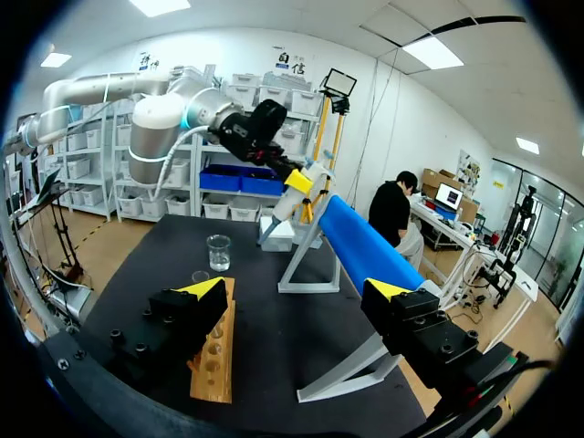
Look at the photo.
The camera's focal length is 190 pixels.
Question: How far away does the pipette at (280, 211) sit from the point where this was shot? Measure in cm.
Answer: Relative to the camera, the pipette at (280, 211) sits at a depth of 33.6 cm.

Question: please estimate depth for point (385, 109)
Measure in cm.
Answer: Point (385, 109) is at a depth of 226.4 cm.

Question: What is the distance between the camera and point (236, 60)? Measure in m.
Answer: In this image, the depth of point (236, 60) is roughly 1.727 m.

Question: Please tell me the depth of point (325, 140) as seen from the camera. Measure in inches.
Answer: Relative to the camera, point (325, 140) sits at a depth of 90.2 in.

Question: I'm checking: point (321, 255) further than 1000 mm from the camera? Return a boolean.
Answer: false

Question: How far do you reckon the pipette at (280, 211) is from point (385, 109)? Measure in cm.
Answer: The pipette at (280, 211) and point (385, 109) sit about 277.3 cm from each other.

